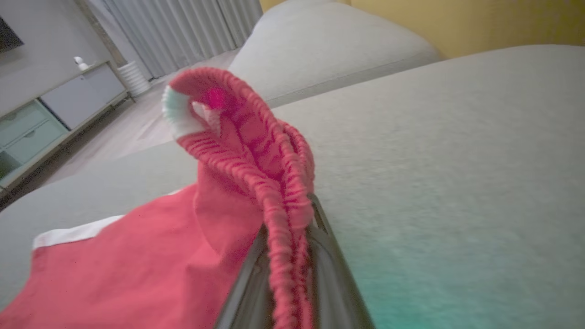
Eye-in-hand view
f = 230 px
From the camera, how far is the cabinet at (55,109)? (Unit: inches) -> About 68.3 in
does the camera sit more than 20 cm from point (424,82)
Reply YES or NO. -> YES
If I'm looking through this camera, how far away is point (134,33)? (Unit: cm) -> About 308.2 cm
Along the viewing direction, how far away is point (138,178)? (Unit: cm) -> About 27.5 cm
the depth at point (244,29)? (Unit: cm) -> About 309.9 cm
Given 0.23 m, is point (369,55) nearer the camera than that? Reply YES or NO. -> NO
